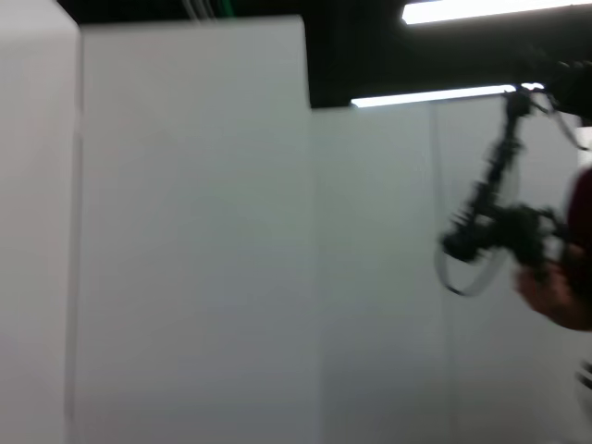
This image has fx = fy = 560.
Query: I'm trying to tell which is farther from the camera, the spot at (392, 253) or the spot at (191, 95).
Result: spot at (392, 253)
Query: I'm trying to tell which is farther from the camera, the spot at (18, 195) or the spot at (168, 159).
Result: spot at (168, 159)
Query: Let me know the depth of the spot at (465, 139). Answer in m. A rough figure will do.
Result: 1.4
